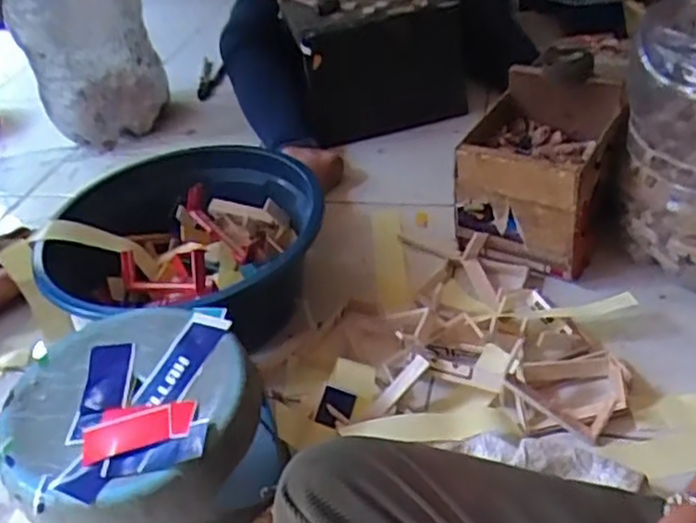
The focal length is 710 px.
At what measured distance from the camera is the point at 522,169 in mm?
846

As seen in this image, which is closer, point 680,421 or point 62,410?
point 62,410

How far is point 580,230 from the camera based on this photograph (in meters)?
0.865

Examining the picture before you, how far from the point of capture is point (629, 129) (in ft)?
2.808

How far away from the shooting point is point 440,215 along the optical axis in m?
1.070

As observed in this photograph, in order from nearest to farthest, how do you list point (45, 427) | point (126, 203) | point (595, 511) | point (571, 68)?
point (595, 511) → point (45, 427) → point (571, 68) → point (126, 203)

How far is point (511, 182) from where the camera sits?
86.8 cm

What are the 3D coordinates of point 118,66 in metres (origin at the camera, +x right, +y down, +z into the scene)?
(-0.392, -0.332, 1.212)

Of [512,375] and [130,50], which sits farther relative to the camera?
[130,50]

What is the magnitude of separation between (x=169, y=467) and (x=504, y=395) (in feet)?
1.221

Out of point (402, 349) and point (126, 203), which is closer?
point (402, 349)

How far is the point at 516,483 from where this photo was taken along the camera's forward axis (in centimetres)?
53.9

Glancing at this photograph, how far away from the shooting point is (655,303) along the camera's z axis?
869mm

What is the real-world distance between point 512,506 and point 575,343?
0.335m

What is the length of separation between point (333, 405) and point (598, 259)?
405 mm

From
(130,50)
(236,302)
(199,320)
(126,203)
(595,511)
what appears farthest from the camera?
(130,50)

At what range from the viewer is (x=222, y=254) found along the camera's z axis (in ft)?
2.897

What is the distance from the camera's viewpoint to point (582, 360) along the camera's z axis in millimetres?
810

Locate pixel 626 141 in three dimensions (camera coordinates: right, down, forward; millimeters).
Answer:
(346, -149, 882)

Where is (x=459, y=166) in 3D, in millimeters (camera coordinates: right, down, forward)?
(139, -119, 889)

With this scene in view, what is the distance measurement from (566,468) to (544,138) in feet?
1.536

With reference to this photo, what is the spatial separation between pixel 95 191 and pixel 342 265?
1.170 ft

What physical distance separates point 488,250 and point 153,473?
1.794ft
